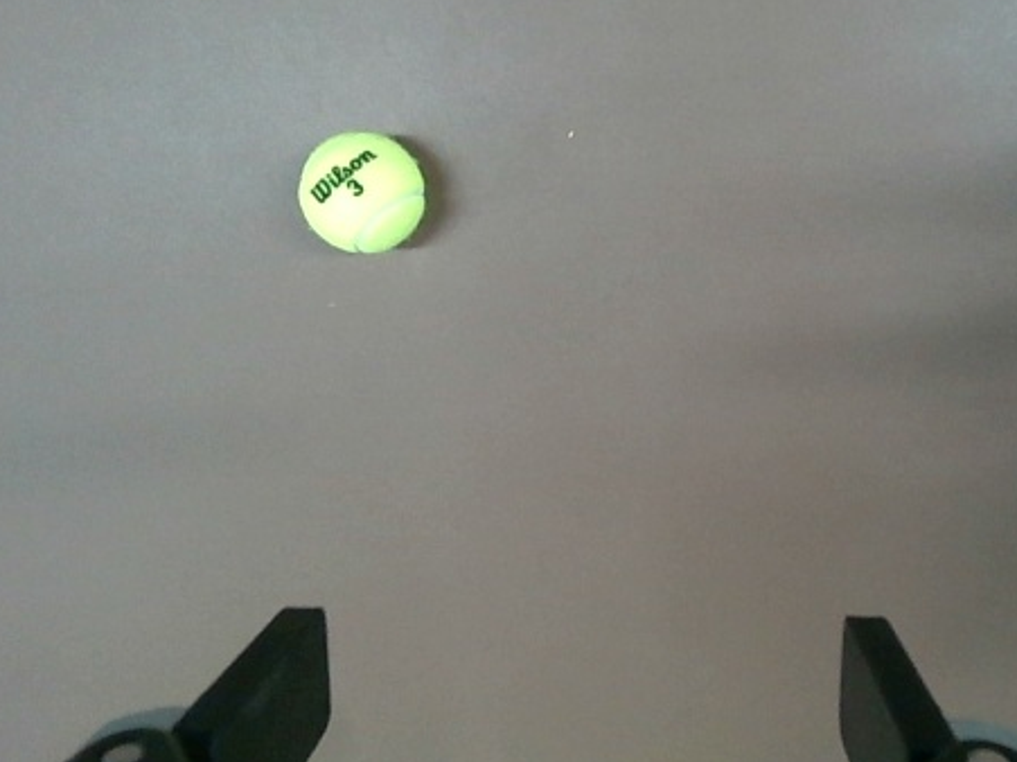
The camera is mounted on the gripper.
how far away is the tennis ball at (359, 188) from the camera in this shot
It's 47.5 cm away.
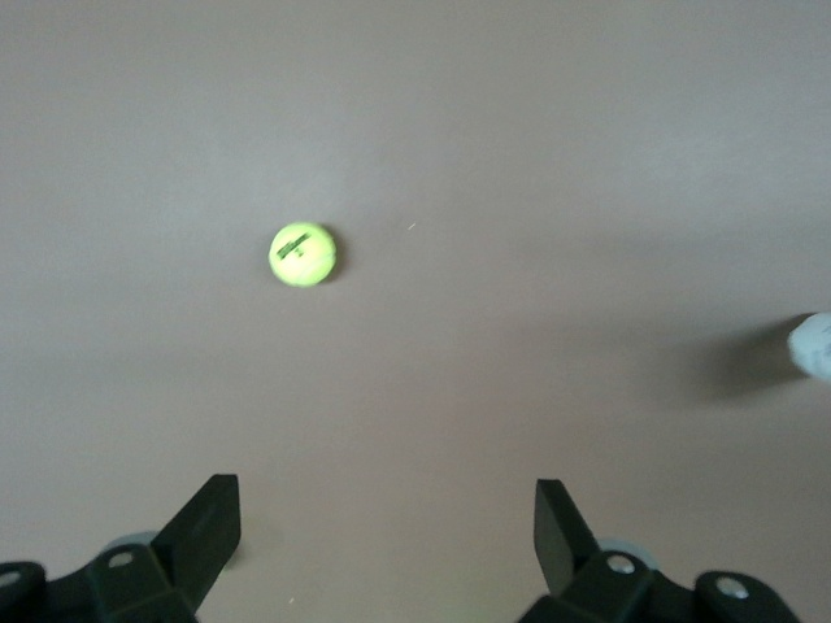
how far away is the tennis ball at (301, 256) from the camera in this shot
It's 53.0 cm away.
